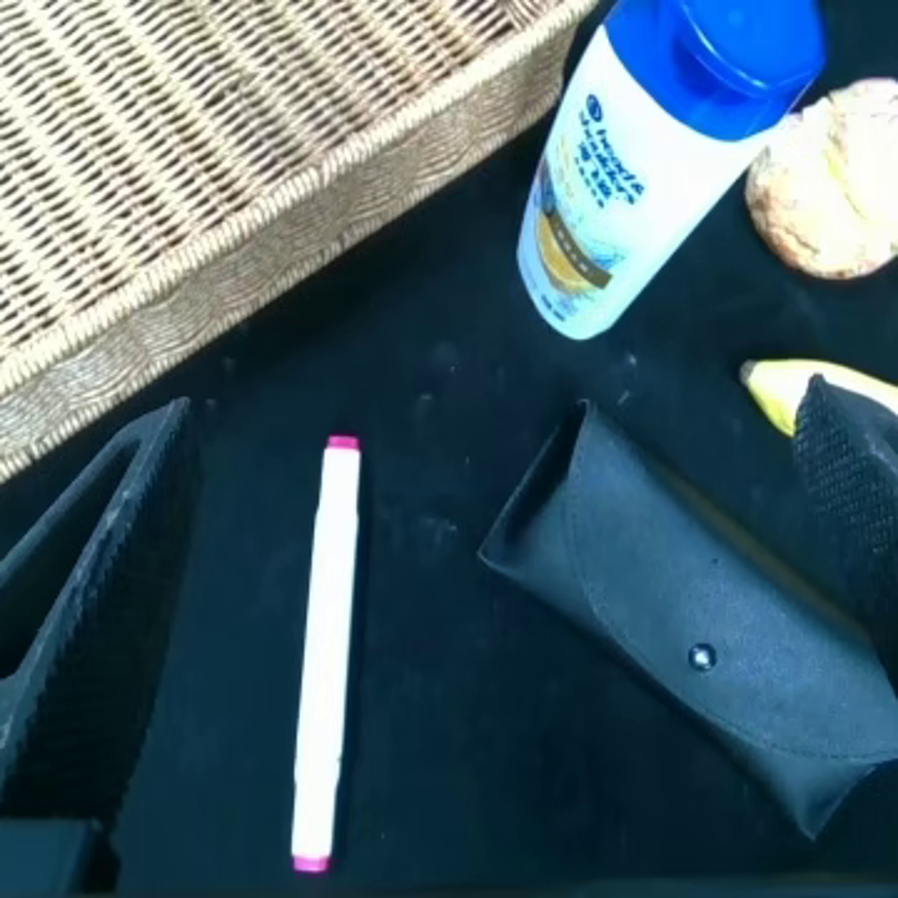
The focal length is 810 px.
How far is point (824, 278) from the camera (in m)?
0.346
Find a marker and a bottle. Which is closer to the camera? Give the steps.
Marker: pixel (325, 682), depth ≈ 28.9 cm
Bottle: pixel (702, 66), depth ≈ 17.9 cm
Compare the depths: 17.9 < 28.9
Closer to the camera: bottle
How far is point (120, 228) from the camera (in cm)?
31.8
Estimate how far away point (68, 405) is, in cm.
28.7
